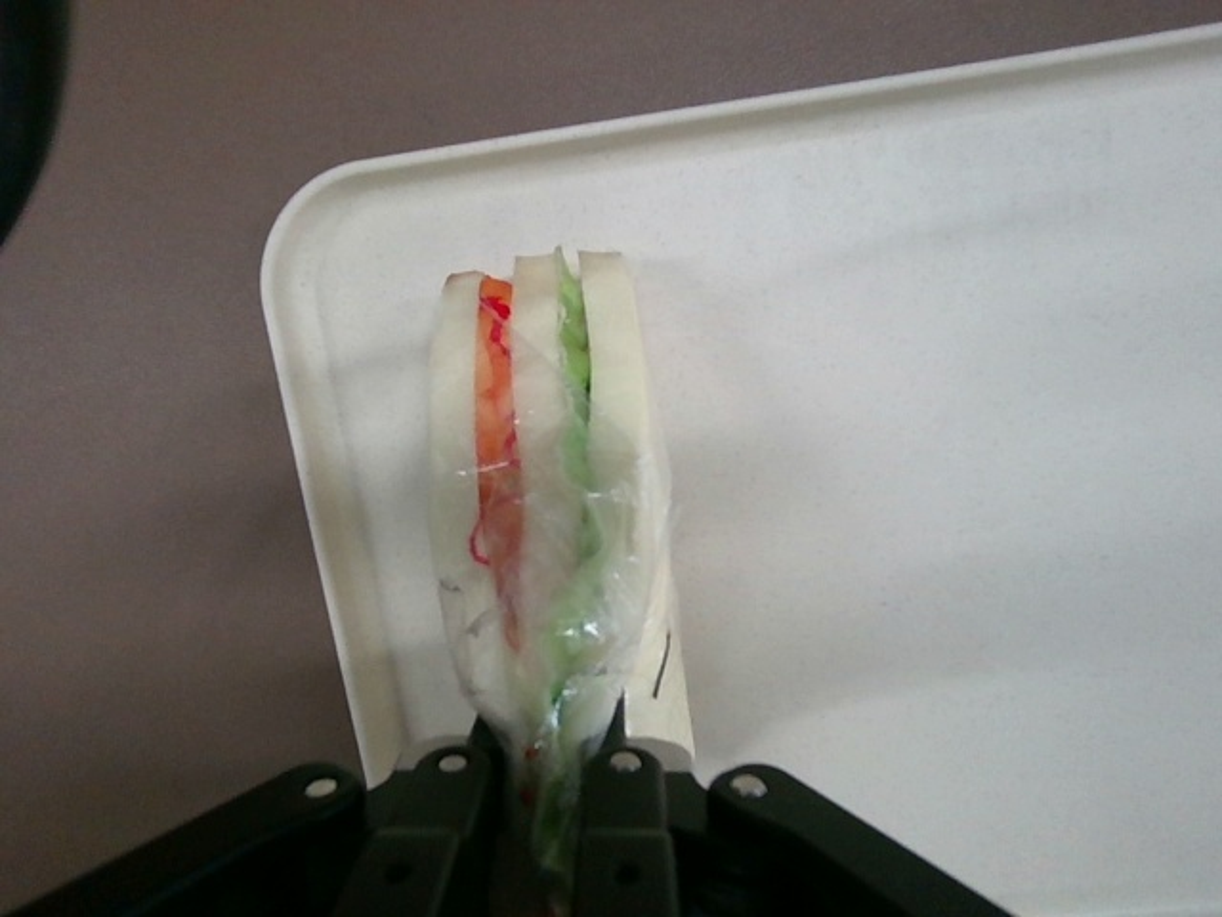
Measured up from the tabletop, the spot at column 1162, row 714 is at 0.000m.
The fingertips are 0.061m off the tabletop.
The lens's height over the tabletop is 0.212m.
